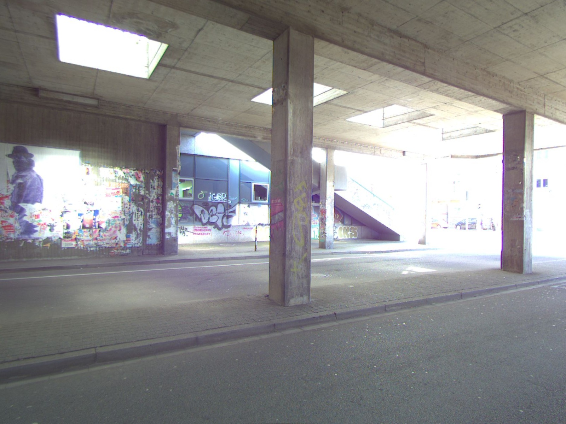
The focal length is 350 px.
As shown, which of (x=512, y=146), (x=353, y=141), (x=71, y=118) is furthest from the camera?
(x=353, y=141)

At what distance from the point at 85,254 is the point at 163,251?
2.37 m

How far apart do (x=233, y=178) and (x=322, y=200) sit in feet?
15.3

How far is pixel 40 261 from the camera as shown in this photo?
979 cm

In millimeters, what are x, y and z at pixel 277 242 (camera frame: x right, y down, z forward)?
(-81, 441, 5298)

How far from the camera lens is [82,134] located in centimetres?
1113

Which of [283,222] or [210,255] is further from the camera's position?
[210,255]

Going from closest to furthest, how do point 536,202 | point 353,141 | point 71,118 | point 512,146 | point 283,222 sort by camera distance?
point 283,222 < point 512,146 < point 71,118 < point 353,141 < point 536,202

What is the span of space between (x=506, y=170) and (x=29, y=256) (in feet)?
45.0

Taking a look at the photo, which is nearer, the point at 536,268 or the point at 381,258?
the point at 536,268

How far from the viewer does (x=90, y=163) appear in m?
11.2

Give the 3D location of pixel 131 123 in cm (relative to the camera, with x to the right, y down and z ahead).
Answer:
(-514, -289, 1190)

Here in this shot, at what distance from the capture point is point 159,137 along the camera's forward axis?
1235 cm

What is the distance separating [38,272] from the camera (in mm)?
8583

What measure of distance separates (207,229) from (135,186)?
5.39 meters

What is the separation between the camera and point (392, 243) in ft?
59.1

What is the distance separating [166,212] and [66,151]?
11.5 ft

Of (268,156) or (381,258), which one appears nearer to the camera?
(268,156)

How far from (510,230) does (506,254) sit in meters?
0.63

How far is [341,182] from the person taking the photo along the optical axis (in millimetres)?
17163

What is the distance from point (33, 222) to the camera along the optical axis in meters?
10.5

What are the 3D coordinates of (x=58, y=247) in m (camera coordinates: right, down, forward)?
(-6.93, 1.06, 10.77)

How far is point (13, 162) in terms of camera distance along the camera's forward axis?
33.6 ft
